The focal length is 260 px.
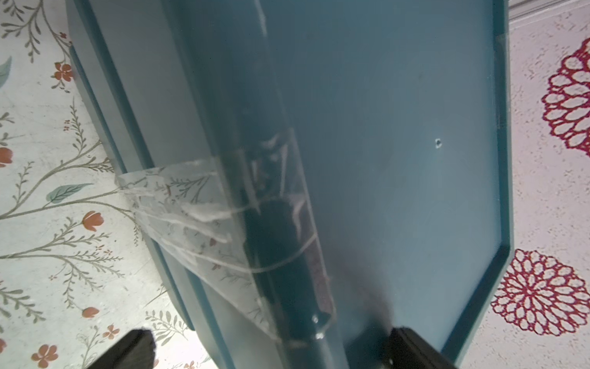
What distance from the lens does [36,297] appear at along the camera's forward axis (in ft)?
0.600

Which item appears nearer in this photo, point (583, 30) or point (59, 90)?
point (59, 90)

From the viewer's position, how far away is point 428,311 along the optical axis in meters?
0.123

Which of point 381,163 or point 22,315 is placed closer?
point 381,163

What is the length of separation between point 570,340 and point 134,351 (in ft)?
2.590

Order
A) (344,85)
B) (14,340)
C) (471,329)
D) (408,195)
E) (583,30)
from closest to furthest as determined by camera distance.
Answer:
(344,85)
(408,195)
(471,329)
(14,340)
(583,30)

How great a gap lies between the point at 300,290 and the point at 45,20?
0.267 meters

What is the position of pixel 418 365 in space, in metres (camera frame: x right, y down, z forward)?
(0.038, 0.052, 0.080)

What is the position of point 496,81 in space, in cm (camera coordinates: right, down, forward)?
(11.6, -5.6, 16.2)

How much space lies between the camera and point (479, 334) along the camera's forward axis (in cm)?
66.6

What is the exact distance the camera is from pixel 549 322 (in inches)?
22.19

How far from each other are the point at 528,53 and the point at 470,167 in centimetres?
56.7

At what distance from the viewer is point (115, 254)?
0.216 meters

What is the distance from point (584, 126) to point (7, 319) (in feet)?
2.641

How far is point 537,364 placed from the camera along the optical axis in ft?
1.923

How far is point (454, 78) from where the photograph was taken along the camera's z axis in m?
0.129

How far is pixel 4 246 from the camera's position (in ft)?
0.564

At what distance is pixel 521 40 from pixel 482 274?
0.576 meters

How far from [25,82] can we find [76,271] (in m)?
0.140

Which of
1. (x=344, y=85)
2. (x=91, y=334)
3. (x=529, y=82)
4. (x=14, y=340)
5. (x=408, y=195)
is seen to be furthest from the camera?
(x=529, y=82)

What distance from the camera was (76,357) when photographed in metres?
0.198

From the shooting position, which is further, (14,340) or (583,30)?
(583,30)

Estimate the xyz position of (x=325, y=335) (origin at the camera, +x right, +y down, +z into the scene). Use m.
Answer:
(0.007, 0.035, 0.064)
